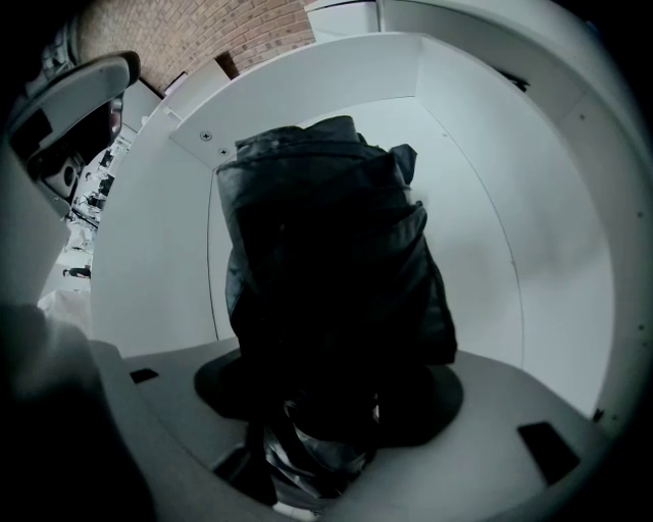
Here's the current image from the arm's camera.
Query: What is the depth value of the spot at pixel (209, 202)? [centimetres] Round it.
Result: 18cm.
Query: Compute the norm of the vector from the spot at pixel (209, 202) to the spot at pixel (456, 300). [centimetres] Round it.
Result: 29cm.
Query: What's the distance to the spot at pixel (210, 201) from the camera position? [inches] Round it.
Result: 7in.
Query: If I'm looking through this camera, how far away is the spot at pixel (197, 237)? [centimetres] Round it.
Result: 15cm.
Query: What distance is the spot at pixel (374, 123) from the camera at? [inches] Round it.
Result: 5in.
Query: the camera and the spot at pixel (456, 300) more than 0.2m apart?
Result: Nope.
